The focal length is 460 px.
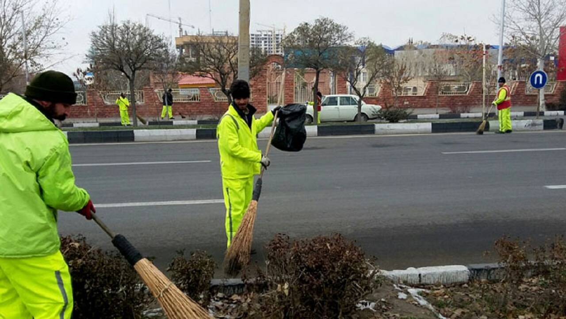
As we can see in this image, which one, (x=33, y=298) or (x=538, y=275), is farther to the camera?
(x=538, y=275)

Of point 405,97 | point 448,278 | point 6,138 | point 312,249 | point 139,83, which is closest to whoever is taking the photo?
point 6,138

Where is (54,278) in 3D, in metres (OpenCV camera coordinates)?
(-1.09, 0.56, 2.19)

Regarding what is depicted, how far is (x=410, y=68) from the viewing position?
40.3 metres

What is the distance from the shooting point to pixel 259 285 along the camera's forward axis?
10.2 feet

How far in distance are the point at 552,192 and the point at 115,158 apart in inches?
327

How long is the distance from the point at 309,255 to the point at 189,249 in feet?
6.58

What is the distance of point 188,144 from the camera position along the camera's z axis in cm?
1264

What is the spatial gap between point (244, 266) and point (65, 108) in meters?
1.87

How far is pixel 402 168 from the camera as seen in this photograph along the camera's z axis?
8406 mm

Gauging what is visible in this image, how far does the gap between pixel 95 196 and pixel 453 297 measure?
16.5 feet

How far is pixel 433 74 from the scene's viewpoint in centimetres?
3684

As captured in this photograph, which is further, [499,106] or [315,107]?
[315,107]

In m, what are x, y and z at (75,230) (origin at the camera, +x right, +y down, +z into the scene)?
(-2.29, 0.79, 5.11)

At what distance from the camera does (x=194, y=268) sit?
118 inches

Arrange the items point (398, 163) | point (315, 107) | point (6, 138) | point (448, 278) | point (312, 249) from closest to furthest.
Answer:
point (6, 138)
point (312, 249)
point (448, 278)
point (398, 163)
point (315, 107)

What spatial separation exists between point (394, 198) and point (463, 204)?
0.88m

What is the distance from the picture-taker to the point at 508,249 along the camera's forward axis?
10.5ft

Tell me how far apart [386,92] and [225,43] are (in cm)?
1188

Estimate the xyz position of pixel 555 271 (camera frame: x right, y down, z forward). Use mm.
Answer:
(1845, 760, 3127)

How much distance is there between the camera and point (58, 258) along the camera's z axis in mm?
2266

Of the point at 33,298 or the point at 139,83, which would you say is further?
the point at 139,83

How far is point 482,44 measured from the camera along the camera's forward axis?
25109 millimetres
